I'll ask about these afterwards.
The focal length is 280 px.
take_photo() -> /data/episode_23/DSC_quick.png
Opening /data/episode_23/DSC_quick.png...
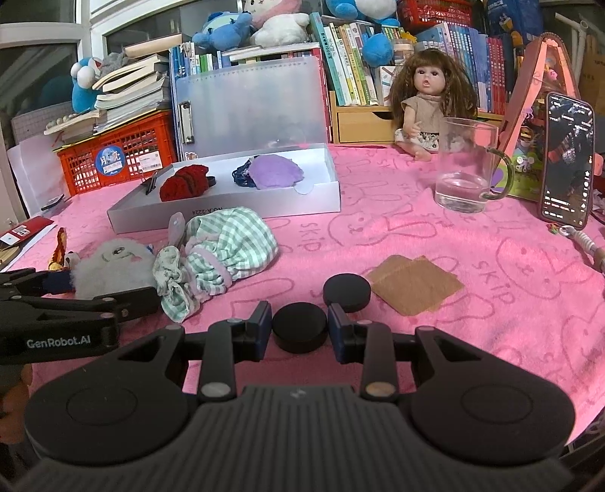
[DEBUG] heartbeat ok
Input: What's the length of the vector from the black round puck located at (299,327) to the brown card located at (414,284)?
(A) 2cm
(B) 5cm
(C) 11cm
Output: C
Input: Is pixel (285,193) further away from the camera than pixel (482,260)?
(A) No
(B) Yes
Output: B
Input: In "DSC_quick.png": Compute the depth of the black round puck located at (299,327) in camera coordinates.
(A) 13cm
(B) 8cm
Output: A
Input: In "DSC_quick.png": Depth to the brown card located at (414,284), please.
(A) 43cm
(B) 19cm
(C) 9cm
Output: B
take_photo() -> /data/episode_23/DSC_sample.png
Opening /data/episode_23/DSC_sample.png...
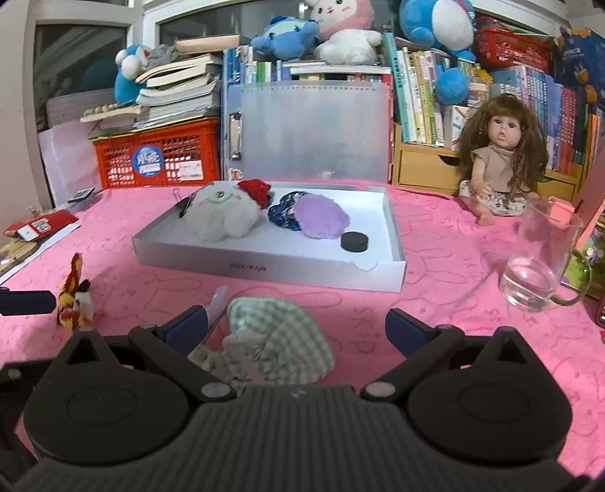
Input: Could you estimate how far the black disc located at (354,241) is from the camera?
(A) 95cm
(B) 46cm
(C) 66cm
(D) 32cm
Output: D
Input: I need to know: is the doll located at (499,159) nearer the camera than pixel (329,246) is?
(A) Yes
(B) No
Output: B
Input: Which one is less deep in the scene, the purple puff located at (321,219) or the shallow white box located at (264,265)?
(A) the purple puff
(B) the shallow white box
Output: B
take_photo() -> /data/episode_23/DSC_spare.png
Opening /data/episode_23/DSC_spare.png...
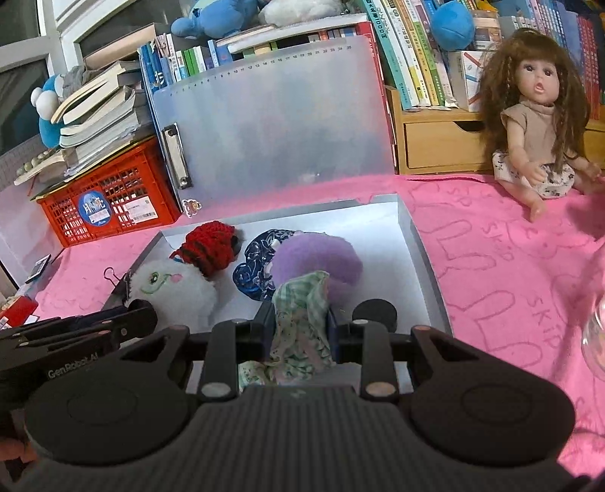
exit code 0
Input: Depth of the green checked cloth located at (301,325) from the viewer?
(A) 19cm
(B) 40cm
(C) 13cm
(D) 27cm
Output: C
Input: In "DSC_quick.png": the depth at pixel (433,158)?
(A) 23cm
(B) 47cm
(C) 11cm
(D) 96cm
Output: B
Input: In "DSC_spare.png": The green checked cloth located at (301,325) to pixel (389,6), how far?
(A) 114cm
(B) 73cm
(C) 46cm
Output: C
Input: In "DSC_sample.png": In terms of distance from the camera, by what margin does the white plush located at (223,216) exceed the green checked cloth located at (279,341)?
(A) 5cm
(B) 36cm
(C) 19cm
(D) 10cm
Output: C
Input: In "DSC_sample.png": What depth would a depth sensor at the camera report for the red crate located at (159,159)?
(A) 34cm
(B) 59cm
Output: B
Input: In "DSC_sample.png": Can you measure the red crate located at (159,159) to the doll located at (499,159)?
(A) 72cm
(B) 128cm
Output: A
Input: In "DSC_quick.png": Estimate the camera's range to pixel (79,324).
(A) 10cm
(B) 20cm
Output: A
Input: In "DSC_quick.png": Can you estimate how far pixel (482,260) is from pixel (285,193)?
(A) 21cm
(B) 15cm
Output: A
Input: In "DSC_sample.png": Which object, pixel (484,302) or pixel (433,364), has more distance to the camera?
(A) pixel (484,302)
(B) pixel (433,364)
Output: A
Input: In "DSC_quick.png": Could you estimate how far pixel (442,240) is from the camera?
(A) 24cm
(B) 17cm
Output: A
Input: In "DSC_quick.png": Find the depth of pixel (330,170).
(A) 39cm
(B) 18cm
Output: A
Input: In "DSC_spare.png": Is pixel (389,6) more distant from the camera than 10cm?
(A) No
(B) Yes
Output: B
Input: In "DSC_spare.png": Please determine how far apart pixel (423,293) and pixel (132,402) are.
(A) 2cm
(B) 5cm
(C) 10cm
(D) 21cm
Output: D
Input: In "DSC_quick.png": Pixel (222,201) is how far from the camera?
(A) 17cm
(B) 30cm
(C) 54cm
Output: B
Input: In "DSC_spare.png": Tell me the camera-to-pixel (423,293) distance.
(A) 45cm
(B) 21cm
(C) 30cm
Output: B
